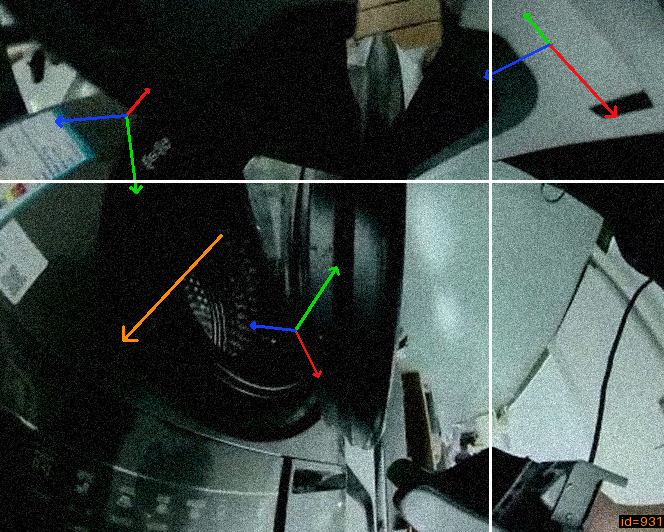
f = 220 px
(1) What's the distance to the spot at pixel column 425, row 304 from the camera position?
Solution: About 106.3 cm
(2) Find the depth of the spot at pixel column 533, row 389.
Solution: About 153.2 cm
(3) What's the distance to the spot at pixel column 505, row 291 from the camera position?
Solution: About 95.7 cm
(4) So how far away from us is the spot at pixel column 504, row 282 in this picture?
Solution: About 92.0 cm
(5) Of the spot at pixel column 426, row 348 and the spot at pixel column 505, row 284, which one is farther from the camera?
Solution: The spot at pixel column 426, row 348
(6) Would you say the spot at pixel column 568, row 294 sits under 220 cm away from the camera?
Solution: Yes
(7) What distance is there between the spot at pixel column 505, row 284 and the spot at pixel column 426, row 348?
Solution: About 68.9 cm
